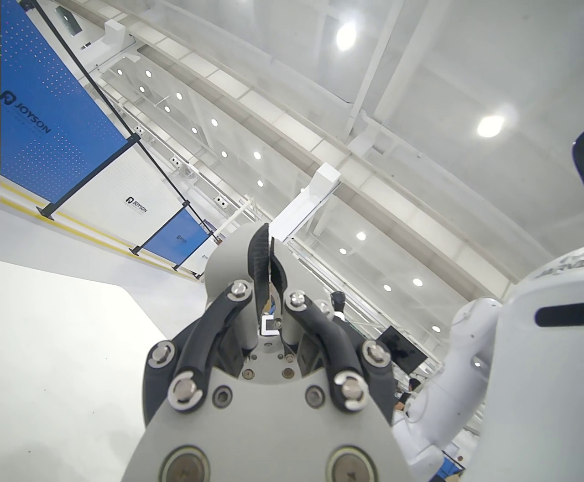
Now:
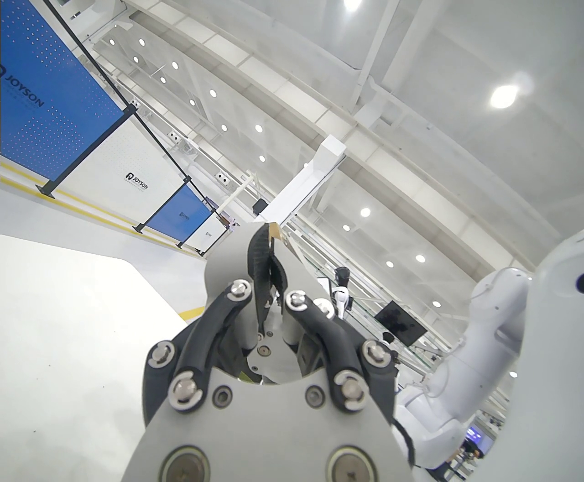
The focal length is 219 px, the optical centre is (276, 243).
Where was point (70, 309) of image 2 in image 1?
[68, 334]
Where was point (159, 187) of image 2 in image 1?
[157, 211]
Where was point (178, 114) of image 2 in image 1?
[180, 140]
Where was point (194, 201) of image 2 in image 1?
[192, 225]
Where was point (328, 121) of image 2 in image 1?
[323, 150]
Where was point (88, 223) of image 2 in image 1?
[86, 245]
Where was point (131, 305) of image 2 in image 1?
[125, 331]
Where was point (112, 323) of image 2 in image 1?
[107, 349]
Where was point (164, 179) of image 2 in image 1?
[163, 202]
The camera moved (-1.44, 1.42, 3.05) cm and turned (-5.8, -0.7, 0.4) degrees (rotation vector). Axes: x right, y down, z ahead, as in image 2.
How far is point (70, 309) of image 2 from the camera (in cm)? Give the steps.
Match in image 1: (68, 334)
Lens distortion: too large to triangulate
Estimated depth ≈ 34.2 cm
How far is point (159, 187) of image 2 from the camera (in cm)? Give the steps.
Match in image 1: (157, 211)
Lens distortion: small
Corrected for the turn = (157, 211) rotated by (5.8, 0.7, -0.4) degrees = (158, 189)
Disparity in y = 189 - 187 = 2 px, too small to triangulate
Estimated depth ≈ 303.7 cm
